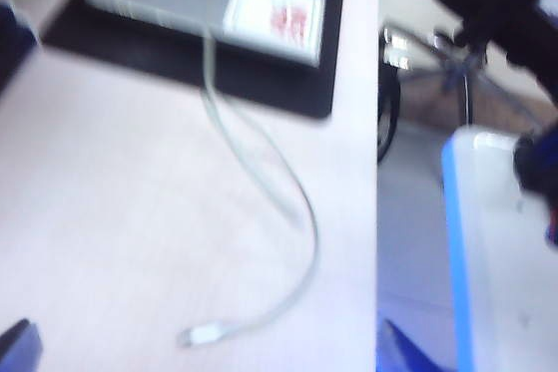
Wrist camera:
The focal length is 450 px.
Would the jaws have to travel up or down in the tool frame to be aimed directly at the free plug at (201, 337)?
down
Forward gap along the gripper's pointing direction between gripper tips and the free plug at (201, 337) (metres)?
around 0.131 m
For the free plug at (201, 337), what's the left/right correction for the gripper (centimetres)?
2.1 cm left
